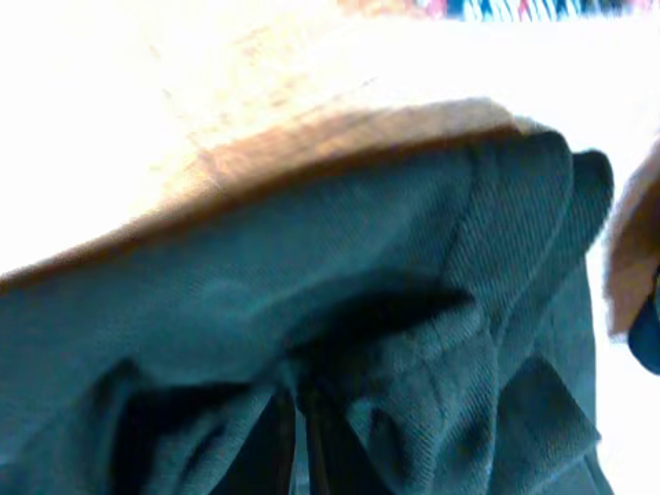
- Estimate how far point (x=88, y=415) lies from the shirt @ (x=288, y=275) in the physical scene. (Unit: cm) Just the number.
= 6
- Give me the depth of the shirt @ (x=288, y=275). (Unit: cm) Just the number.
= 9
- What depth does the camera see point (x=536, y=312) at, in cm? Just the number.
= 13
- Looking at this photo, what's the depth of point (x=593, y=101), in cm? Just the number.
= 10
- Quick sanity check: point (x=88, y=415) more than 20 centimetres out from the camera?
= no
- Say the depth of point (x=151, y=443). (Unit: cm) Just the number.
= 11
- Roughly how far is point (x=642, y=249) from point (x=151, y=443) in the actual scene, in cm? Just the number.
= 14
